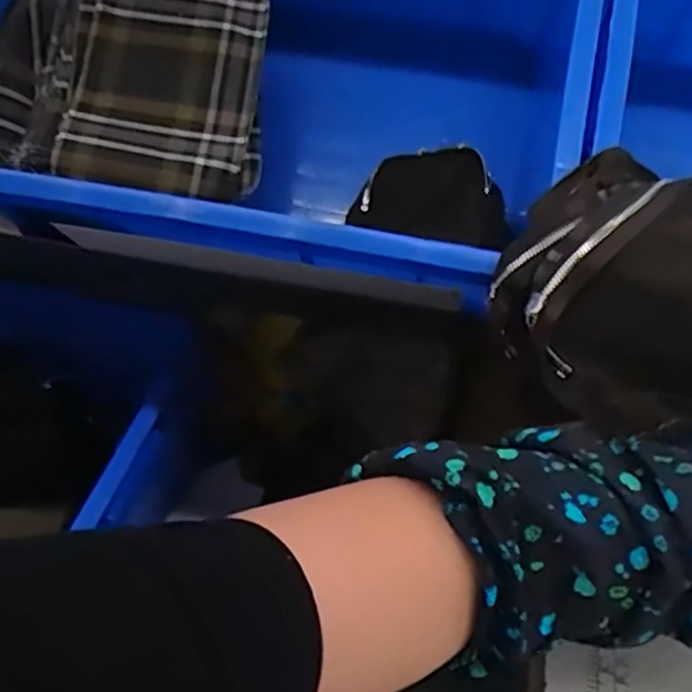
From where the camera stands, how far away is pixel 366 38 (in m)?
0.729

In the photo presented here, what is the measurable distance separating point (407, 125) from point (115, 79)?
0.263m

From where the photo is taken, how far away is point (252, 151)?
1.980 feet

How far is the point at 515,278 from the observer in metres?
0.435

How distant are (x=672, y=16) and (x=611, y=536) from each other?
569 millimetres

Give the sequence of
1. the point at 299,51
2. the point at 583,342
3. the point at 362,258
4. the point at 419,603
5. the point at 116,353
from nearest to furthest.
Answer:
the point at 419,603
the point at 583,342
the point at 362,258
the point at 299,51
the point at 116,353

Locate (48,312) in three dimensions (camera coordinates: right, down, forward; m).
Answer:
(-0.321, -0.036, 0.762)

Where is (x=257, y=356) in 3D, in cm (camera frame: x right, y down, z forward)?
(-11.0, 1.3, 87.4)

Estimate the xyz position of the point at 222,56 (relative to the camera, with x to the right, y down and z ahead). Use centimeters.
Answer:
(-10.7, -25.3, 61.5)

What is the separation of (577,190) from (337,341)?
482 mm

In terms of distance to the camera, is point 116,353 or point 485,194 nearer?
point 485,194

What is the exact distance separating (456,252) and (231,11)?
1.087ft

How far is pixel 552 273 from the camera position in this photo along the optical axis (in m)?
0.425

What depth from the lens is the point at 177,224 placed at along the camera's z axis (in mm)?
482

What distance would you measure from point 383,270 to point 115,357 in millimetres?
449

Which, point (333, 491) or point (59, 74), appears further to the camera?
point (59, 74)

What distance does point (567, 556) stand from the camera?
276mm

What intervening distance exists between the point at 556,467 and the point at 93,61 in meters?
0.513

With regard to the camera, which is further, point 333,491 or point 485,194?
point 485,194

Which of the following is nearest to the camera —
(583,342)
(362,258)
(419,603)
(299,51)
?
(419,603)

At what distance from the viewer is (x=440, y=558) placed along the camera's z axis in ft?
0.916

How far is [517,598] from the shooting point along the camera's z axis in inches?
11.18

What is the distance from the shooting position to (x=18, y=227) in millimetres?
539
